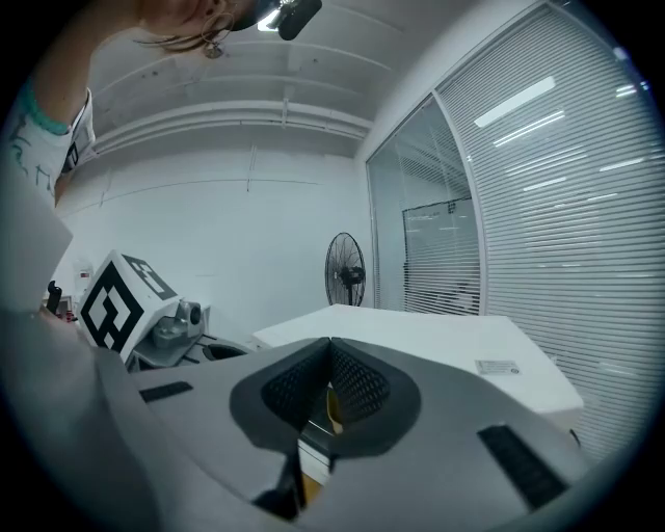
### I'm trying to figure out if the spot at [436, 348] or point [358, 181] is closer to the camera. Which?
the spot at [436, 348]

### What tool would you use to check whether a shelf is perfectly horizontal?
A spirit level

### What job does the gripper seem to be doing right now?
The jaws are brought together in the middle of the view, but the exact task isn't clear from this picture.

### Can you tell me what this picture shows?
It is a fisheye view over a gripper's dark textured jaws in a white-walled room, with part of a person at the upper left and large glass panes with blinds on the right.

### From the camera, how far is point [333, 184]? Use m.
1.84 m

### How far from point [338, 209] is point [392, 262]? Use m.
0.92 m

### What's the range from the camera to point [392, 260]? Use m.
1.39 m

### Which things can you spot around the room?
I can spot a black fan, a white cube with black marker patterns, window blinds, a white surface, a person's arm and the gripper itself.

